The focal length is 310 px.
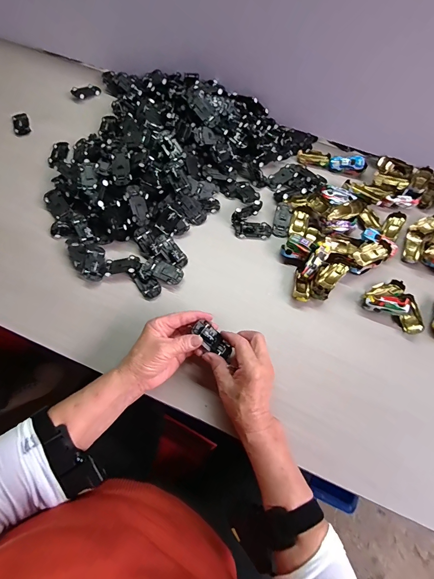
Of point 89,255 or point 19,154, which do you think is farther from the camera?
point 19,154

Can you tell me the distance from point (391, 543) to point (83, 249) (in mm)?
1237

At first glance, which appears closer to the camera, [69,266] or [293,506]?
[293,506]

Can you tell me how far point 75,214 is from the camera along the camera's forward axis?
1.797 ft

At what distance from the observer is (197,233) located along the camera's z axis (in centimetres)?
55.0

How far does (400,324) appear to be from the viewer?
0.484 metres

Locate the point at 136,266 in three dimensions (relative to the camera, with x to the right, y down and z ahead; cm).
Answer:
(-12.9, -3.7, 49.9)

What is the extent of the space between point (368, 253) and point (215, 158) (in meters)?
0.312

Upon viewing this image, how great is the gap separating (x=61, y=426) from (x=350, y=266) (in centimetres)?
46.0

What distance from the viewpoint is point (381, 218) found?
1.853 feet

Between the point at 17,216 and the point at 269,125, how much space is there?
1.657ft

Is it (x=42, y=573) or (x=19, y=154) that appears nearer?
(x=42, y=573)

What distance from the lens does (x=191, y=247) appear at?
0.540m

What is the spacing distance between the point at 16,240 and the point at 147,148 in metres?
0.274

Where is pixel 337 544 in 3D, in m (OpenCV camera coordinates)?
(0.127, 0.270, 0.328)

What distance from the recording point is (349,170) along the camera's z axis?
61.0 centimetres

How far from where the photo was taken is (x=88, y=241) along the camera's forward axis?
1.720 ft

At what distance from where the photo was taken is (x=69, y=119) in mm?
648

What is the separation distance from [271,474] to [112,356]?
274mm

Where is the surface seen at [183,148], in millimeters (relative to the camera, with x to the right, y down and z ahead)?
(-60, -250, 552)

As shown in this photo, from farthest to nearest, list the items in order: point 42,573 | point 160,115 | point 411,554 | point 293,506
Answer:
point 411,554
point 160,115
point 293,506
point 42,573

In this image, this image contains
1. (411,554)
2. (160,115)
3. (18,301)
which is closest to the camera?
(18,301)

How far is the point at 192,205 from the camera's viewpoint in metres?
0.549
